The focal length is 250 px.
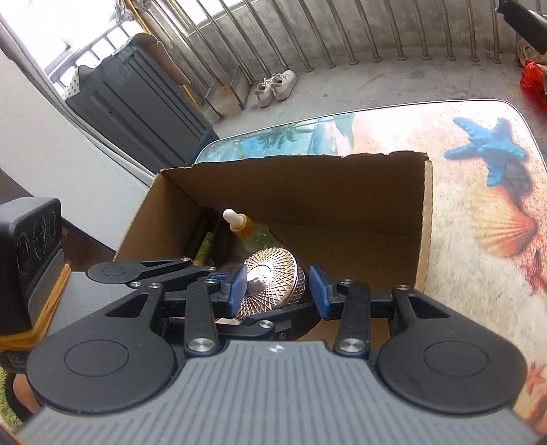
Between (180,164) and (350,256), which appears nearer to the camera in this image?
(350,256)

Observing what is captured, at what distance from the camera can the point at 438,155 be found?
0.263m

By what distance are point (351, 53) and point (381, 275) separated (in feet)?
4.675

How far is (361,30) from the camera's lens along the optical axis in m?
1.084

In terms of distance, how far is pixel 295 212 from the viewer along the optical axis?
282mm

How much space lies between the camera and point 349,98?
1122mm

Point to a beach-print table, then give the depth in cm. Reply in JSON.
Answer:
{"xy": [479, 239], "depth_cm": 19.5}

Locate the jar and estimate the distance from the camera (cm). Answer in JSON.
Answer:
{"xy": [273, 274], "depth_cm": 14.5}

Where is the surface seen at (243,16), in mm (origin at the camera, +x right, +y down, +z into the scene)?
(-204, -1187, 1216)

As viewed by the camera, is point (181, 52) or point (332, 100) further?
point (181, 52)

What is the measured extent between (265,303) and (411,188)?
0.136 m

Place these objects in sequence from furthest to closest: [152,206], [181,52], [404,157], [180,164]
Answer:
[181,52] → [180,164] → [152,206] → [404,157]

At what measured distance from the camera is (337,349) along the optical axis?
56mm

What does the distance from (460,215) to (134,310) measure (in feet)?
0.921

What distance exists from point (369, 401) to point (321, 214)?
232 mm

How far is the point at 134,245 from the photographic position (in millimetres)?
289

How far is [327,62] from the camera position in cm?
133.9

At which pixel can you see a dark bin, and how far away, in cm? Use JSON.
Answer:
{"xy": [136, 102], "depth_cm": 92.7}

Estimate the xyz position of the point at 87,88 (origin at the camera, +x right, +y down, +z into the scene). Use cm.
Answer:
(-75.6, -48.9, 71.9)

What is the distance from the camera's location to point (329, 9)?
1.031 metres

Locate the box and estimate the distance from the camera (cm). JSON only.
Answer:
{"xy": [307, 191], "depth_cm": 24.1}
